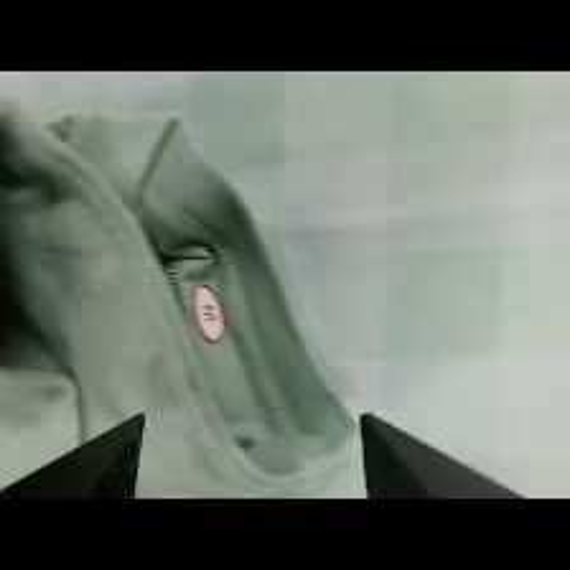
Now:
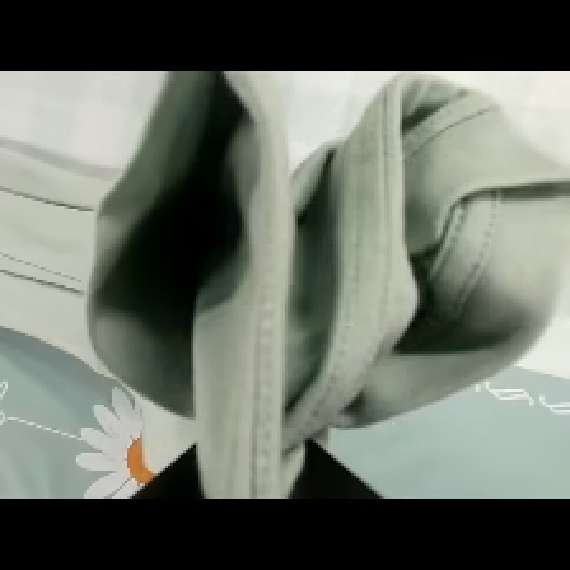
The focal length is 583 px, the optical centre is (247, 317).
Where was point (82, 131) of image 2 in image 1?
out of view
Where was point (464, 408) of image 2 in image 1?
out of view
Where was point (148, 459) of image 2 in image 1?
out of view
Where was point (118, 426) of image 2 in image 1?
out of view
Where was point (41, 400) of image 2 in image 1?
out of view
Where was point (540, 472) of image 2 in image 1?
out of view
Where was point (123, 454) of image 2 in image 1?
out of view
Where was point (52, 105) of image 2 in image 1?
out of view
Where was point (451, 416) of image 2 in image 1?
out of view
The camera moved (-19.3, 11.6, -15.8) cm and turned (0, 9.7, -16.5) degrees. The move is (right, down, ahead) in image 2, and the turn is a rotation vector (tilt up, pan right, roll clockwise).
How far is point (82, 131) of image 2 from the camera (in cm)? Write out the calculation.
Match in image 1: out of view, so can't triangulate
Depth by eye ~ 44.1 cm
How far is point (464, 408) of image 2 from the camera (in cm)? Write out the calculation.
Match in image 1: out of view, so can't triangulate
Depth by eye ~ 39.6 cm
